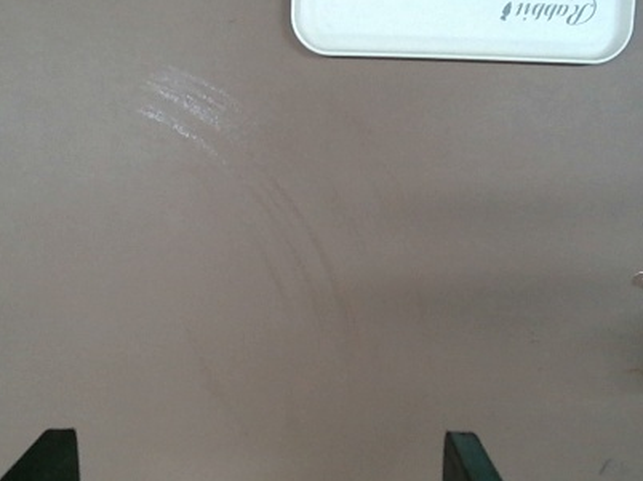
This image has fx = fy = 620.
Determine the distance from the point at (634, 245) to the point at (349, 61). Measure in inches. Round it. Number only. 13
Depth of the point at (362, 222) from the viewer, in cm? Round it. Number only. 58
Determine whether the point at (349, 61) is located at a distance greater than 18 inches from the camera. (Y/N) Y
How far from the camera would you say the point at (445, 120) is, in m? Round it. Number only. 0.58
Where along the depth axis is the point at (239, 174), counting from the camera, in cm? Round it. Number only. 57
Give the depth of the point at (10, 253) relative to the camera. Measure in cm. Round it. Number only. 57
